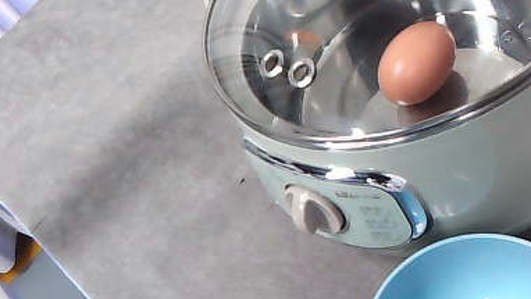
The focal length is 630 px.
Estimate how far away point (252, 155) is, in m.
0.37
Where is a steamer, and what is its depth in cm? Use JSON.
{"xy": [521, 164], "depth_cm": 32.1}
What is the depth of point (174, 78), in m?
0.62
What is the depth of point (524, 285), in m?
0.35
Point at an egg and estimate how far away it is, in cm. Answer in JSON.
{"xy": [414, 63], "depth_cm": 38.7}
